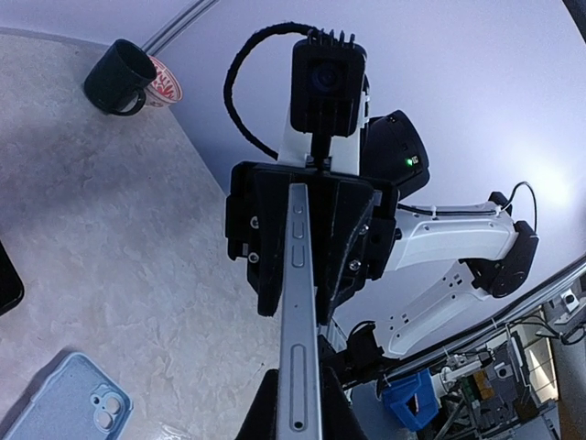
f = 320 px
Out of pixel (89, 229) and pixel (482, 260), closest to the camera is pixel (89, 229).
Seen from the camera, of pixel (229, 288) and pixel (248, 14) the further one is pixel (248, 14).
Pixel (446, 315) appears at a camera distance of 43.8 cm.
